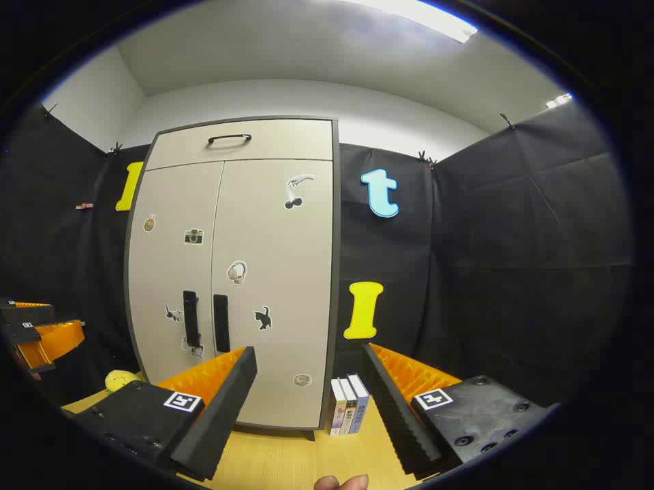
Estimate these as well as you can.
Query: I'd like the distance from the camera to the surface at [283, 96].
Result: I'd say 47.5 inches.
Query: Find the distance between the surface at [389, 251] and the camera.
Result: That's 43.0 inches.
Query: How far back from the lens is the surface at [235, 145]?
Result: It's roughly 17.7 inches from the lens.
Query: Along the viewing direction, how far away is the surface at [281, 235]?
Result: I'd estimate 17.1 inches.
